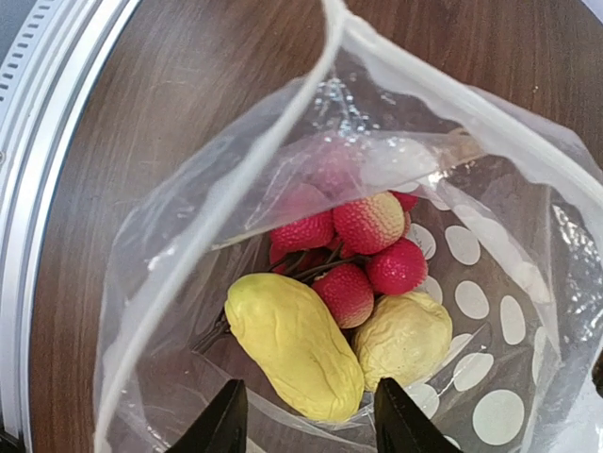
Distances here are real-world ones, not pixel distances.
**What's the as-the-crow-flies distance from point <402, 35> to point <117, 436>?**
approx. 462 mm

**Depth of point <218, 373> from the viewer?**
approx. 233 mm

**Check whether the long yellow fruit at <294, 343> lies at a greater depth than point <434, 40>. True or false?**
false

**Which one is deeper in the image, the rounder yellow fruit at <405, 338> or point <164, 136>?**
point <164, 136>

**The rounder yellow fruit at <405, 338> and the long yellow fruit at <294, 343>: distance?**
approx. 79 mm

